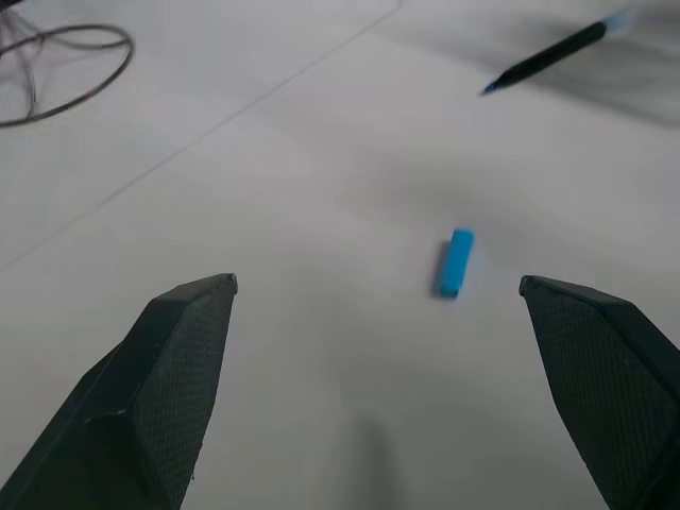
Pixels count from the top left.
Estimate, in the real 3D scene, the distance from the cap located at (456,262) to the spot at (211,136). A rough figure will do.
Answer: Just about 19 cm.
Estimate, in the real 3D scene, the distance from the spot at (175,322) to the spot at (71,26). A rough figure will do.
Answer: Just about 51 cm.
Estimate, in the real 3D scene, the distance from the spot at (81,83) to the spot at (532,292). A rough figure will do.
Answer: Just about 41 cm.
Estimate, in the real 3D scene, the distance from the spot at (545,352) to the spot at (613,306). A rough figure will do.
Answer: Just about 2 cm.
